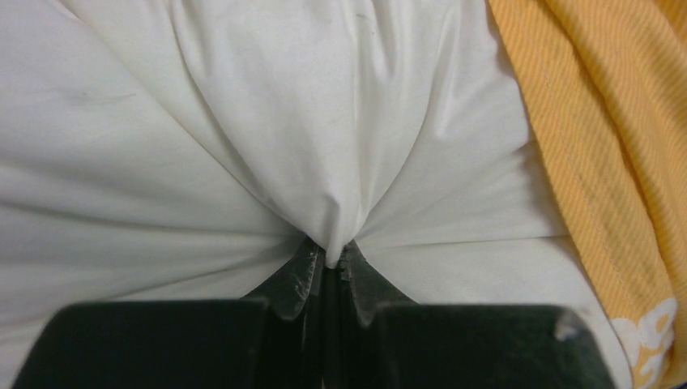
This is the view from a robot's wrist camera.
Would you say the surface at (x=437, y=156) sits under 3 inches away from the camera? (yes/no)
no

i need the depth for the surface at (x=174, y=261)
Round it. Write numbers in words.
five inches

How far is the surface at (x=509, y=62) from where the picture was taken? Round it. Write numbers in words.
five inches

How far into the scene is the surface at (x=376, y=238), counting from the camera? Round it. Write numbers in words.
five inches

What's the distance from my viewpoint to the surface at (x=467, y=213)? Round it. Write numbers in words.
five inches

